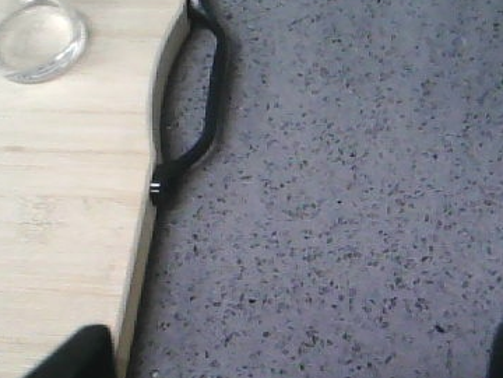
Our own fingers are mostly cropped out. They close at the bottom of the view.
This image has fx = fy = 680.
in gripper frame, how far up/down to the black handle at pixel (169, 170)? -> 0.9 inches down
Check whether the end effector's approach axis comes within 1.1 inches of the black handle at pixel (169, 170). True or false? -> False
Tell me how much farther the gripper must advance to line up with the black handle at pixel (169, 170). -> Around 6.6 inches
